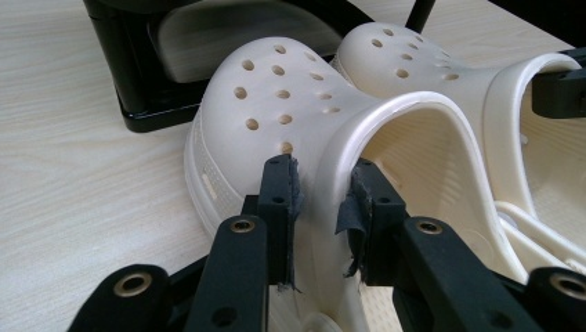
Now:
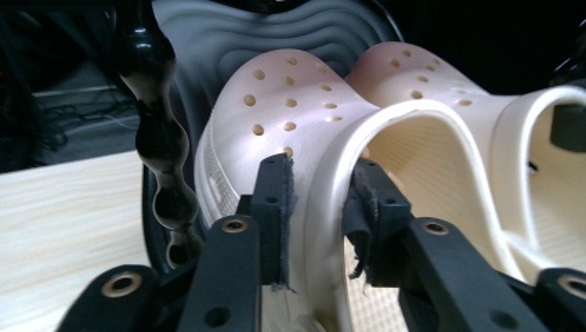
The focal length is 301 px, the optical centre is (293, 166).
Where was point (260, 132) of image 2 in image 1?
moved
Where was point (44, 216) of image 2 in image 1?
out of view
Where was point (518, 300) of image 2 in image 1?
on the gripper
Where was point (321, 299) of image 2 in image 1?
moved
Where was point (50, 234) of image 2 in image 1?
out of view
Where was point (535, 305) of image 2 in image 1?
on the gripper
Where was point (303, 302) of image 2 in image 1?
moved
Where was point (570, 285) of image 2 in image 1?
on the gripper
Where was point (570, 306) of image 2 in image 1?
on the gripper
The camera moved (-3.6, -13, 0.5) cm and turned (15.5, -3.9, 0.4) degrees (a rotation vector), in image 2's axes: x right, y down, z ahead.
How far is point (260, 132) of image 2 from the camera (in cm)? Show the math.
In image 1: it moved, so can't triangulate
Depth by eye: about 14.4 cm
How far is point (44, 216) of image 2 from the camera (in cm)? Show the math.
In image 1: out of view, so can't triangulate
Depth by eye: about 33.4 cm
